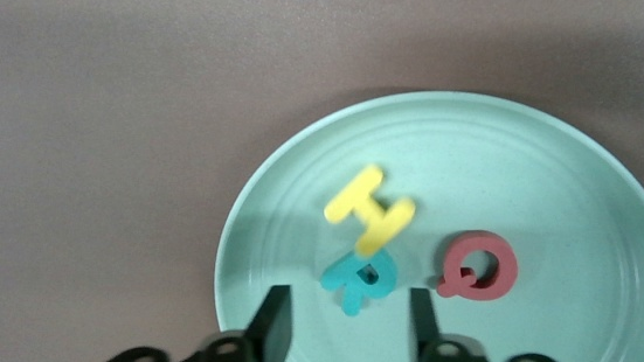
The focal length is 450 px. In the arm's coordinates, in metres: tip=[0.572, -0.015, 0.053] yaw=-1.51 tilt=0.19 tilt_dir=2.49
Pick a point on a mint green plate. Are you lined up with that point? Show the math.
Mint green plate: at (608, 335)
Going straight down, the gripper lands at: (369, 262)
Offset right in the picture ~ 0.109 m
Offset up in the picture ~ -0.030 m
Picture right, in the arm's axes = (cos(yaw), sin(yaw)) = (cos(-1.51), sin(-1.51)) = (0.061, -0.998)
Picture up, in the arm's axes = (-sin(yaw), cos(yaw)) = (0.998, 0.061)
Move = offset right * picture right + offset up * picture up = 0.109 * (0.061, -0.998) + (-0.030) * (0.998, 0.061) = (-0.023, -0.111) m
Goal = tip + move = (0.572, -0.015) + (-0.023, -0.111) = (0.549, -0.126) m
Length of the move = sqrt((-0.023)**2 + (-0.111)**2) = 0.113 m
Lined up (within 0.02 m)? 0.113 >= 0.02, so no
